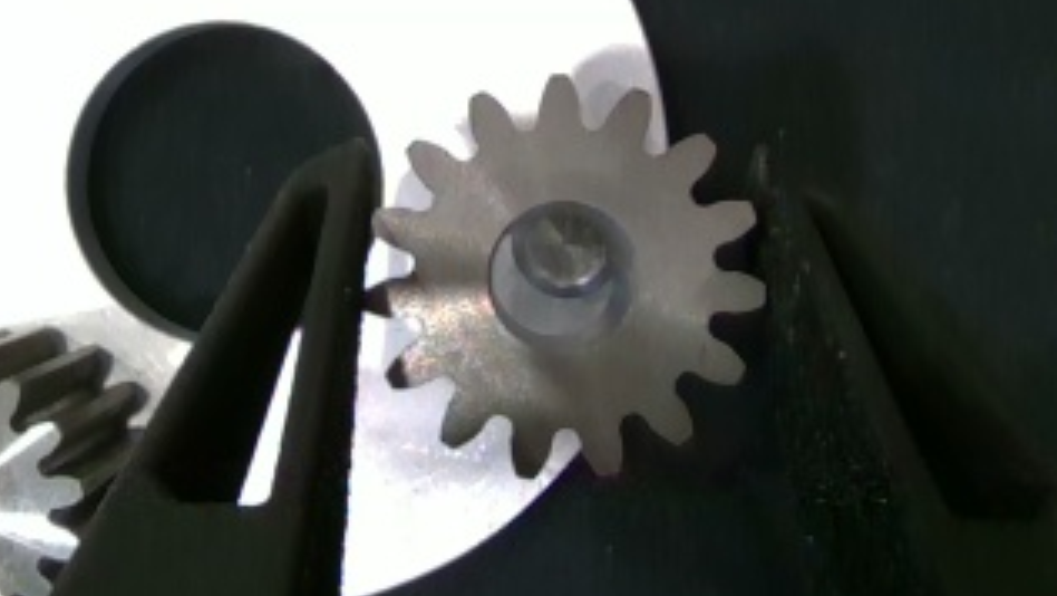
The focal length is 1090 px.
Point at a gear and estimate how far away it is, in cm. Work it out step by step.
Location: (566, 289)
Edges: (545, 89), (594, 468)
Apparent size = sqrt((594 - 545)^2 + (468 - 89)^2) = 382 px
Actual size ≈ 4.2 cm
Depth = focal length * actual size / apparent size = 1090 * 4.2 / 382 = 12.0 cm
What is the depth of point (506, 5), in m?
0.163
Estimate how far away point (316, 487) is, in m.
0.079
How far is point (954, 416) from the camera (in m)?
0.089
